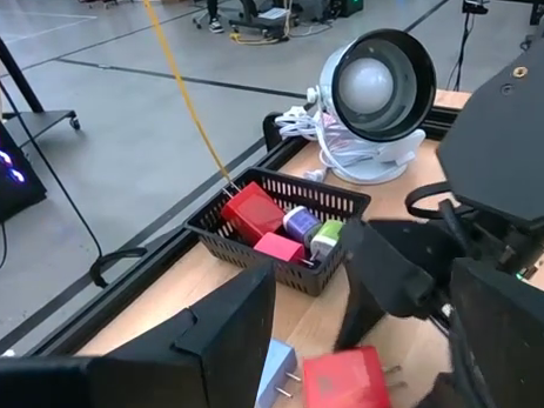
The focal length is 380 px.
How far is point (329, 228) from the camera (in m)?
0.377
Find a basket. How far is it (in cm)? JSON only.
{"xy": [331, 202], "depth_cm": 40.1}
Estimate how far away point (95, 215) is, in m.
1.948
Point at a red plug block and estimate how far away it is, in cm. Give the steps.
Location: (344, 379)
Edges: (303, 389), (385, 378)
Size in the image = sqrt((385 - 303)^2 + (389 - 378)^2) = 83 px
Physical size: about 5.6 cm
Distance = focal length * physical size / size in the image = 380 * 5.6 / 83 = 25.6 cm
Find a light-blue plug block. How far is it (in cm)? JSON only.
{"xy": [280, 365], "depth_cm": 27.5}
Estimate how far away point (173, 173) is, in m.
2.212
